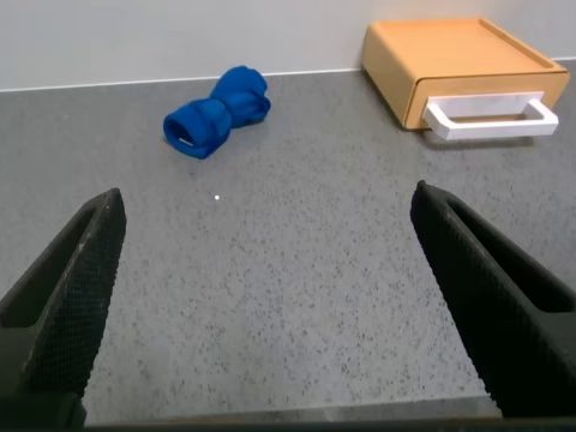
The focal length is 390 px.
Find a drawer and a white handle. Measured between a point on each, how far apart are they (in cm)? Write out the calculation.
Drawer: at (435, 60), depth ≈ 53.0 cm
White handle: at (475, 106), depth ≈ 49.9 cm
Difference in the image plane ≈ 8.1 cm
Depth difference = 53.0 − 49.9 = 3.1 cm
Total distance = √(difference in the image plane² + depth difference²) = √(8.1² + 3.1²) = 8.7 cm
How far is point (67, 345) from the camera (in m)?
0.076
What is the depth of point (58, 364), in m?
0.072
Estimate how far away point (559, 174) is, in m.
0.455
